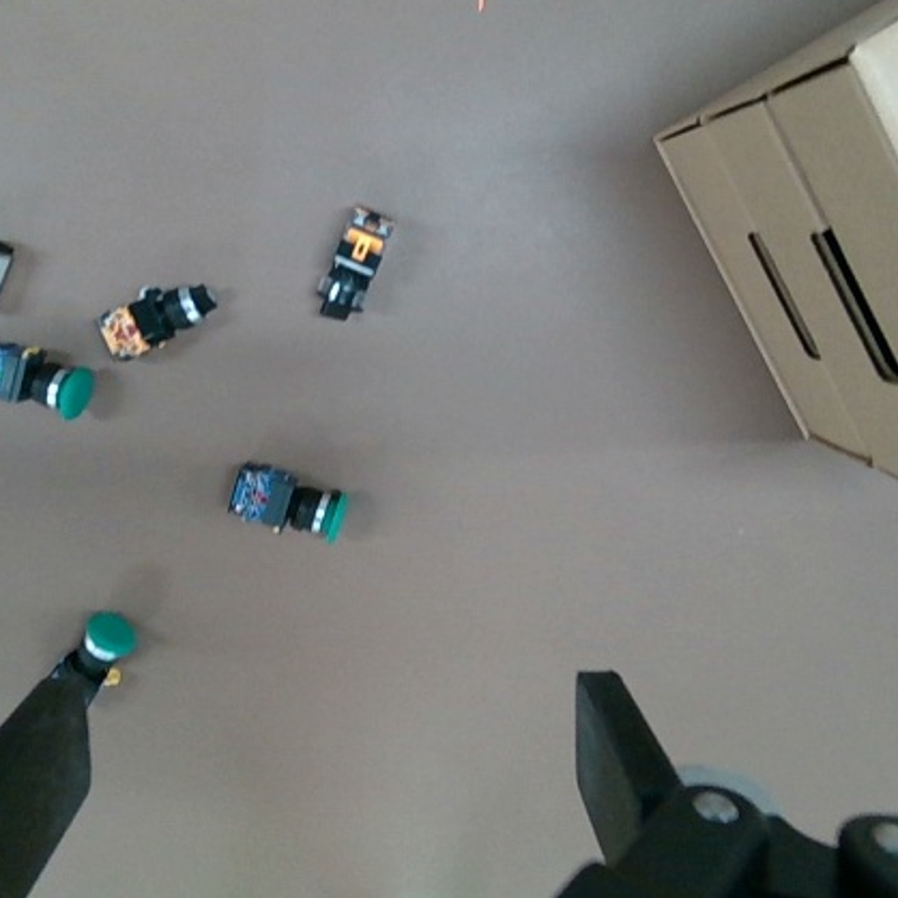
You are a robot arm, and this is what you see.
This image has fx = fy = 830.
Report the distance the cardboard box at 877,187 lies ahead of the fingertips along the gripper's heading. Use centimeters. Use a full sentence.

Along where the gripper points, the separation between its tips and the cardboard box at 877,187 is 19.1 cm.

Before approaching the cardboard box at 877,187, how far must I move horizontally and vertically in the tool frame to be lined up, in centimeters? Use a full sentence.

The sideways and vertical offset from the gripper's axis to the cardboard box at 877,187 is 21.6 cm right and 12.0 cm up.

